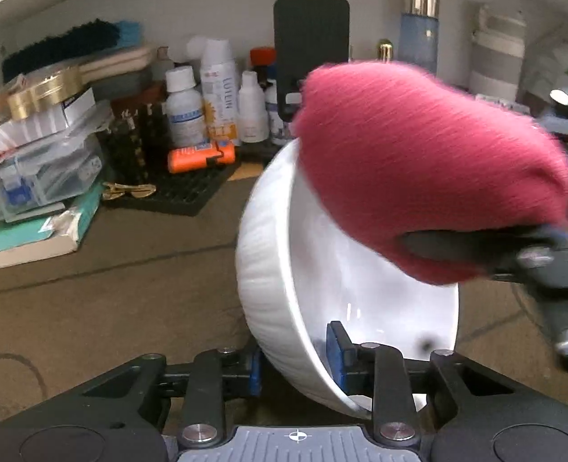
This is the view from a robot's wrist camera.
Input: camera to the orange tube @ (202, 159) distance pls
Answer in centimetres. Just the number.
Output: 30.2
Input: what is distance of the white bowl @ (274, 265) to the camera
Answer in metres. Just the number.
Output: 0.089
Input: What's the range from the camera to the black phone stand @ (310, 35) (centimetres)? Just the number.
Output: 24.8
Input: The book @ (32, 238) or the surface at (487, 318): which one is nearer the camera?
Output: surface at (487, 318)
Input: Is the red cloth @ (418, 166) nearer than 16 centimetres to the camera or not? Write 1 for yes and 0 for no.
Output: 1
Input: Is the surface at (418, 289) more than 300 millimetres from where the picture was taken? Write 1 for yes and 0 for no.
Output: 0
